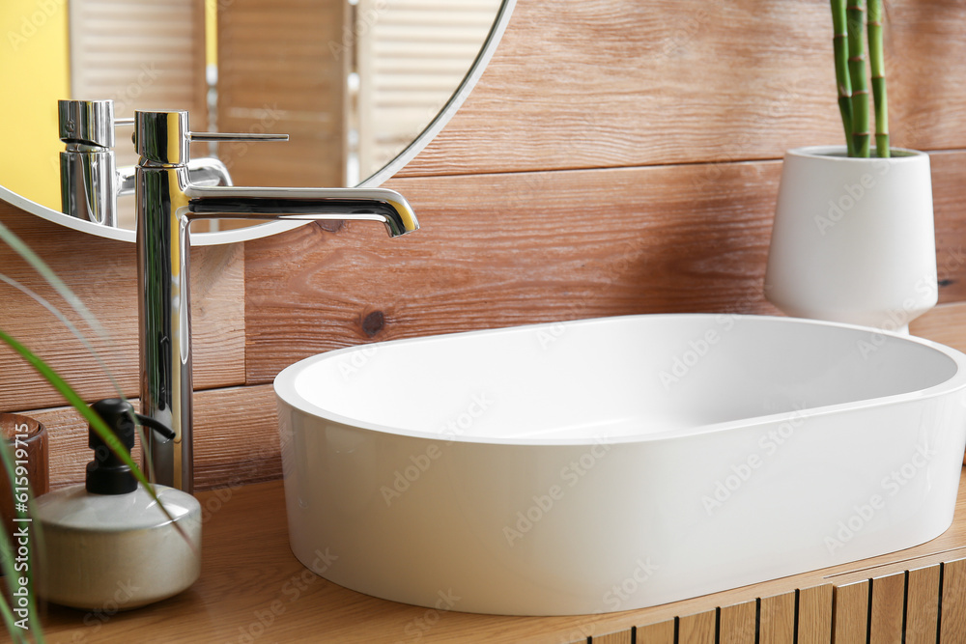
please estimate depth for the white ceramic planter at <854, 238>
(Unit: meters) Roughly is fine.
1.43m

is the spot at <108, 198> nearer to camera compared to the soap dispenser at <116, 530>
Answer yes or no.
no

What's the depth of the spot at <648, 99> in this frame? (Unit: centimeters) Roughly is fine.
146cm

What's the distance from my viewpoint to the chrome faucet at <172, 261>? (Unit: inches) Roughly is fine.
44in

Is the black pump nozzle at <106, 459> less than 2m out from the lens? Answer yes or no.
yes

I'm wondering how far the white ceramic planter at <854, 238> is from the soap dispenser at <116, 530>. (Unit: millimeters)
755mm

